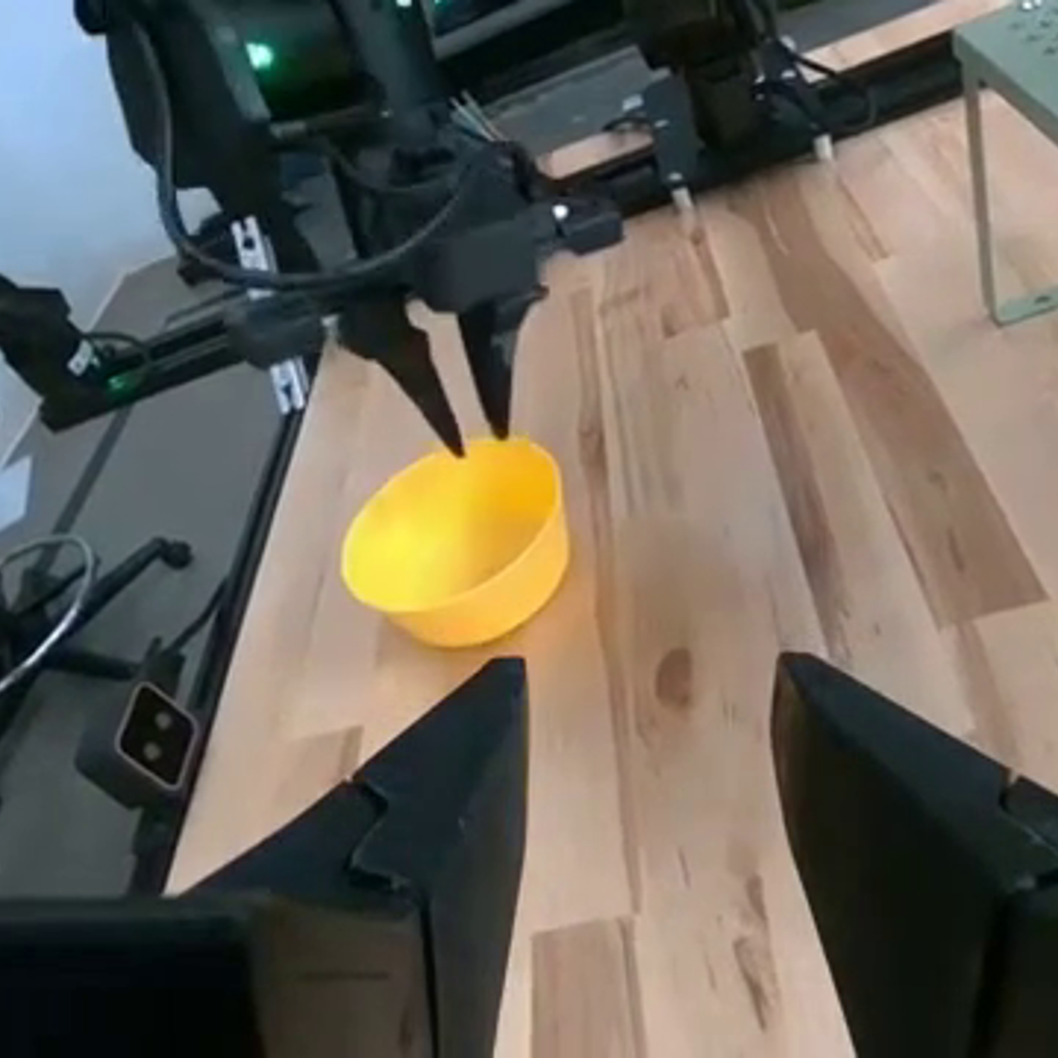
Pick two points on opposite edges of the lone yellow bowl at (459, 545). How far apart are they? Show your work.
Physical span: about 11.7 cm
Edges: (345, 543), (568, 543)
Span in the image = 568 - 345 = 223 px
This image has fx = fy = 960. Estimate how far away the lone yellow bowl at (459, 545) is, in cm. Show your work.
Distance = focal length * physical span / span in the image = 960 * 11.7 / 223 = 50.4 cm
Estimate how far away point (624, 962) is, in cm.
33.4
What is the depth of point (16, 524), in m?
2.507
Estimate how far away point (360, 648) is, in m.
0.501
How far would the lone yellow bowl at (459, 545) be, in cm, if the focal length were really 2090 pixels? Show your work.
Distance = focal length * physical span / span in the image = 2090 * 11.7 / 223 = 109.7 cm
